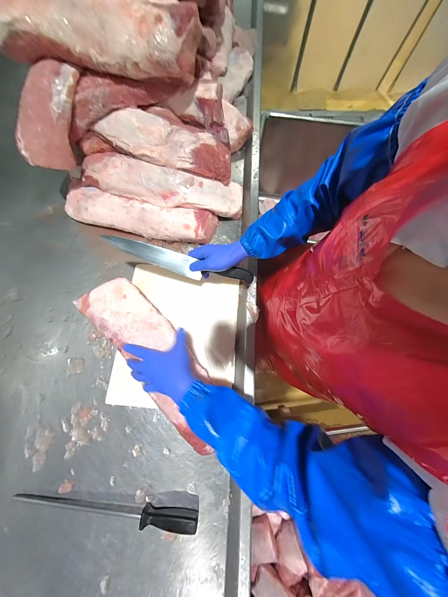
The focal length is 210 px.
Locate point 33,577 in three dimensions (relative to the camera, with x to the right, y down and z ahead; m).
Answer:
(-0.393, 0.576, 0.431)

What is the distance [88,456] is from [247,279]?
0.568 meters

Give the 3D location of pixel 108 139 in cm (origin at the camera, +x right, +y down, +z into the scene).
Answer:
(-31.4, -43.4, 56.8)

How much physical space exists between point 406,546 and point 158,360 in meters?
0.362

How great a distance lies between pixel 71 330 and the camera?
1.891ft

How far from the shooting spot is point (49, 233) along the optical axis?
0.650 m

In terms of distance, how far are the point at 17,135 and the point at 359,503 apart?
925 millimetres

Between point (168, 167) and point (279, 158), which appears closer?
point (168, 167)

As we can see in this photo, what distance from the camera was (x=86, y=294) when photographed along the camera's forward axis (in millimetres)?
508

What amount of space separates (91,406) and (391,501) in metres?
0.594

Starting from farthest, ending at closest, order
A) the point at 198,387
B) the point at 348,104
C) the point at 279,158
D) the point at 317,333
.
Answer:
the point at 348,104
the point at 279,158
the point at 198,387
the point at 317,333

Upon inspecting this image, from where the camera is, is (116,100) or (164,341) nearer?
(164,341)

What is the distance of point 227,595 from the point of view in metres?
0.428

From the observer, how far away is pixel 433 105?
17.0 cm

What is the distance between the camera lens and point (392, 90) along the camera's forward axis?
1.711 metres

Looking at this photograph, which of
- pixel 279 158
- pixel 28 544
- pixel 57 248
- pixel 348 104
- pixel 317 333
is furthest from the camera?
pixel 348 104

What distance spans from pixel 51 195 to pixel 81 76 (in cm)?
36.7

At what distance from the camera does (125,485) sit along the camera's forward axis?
0.480 meters

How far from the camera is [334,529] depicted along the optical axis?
0.656 ft

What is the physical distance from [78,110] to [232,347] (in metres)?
0.716

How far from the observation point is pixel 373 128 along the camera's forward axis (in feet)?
0.826

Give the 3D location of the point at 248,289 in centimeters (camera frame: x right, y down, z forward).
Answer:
(6.8, -2.5, 56.6)
